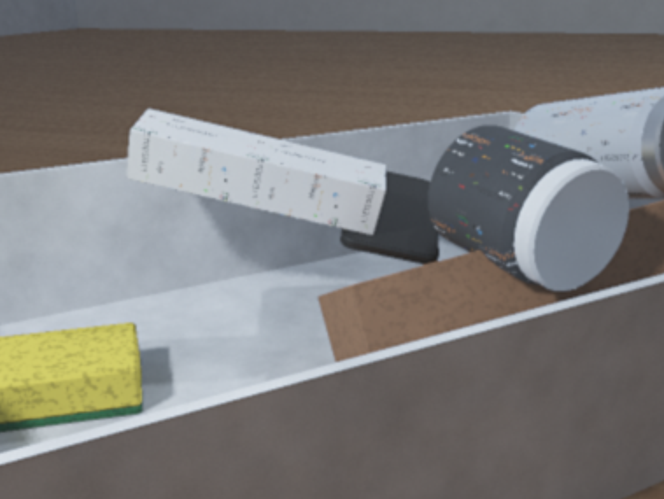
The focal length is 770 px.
Query: How far into the scene is the point at 650,158, counting from the camera? No need to be exact.
Result: 0.52 meters.
Query: Is the point at 324,202 set back farther from the camera than the jar at 529,205? Return a boolean.
Result: True
Query: Along the viewing direction, how far away is the sponge at 42,380? No need to be exact.
Result: 0.45 meters.
Query: quick q: the phone at 400,224 under 0.3 meters from the cam? Return a boolean.
Result: False
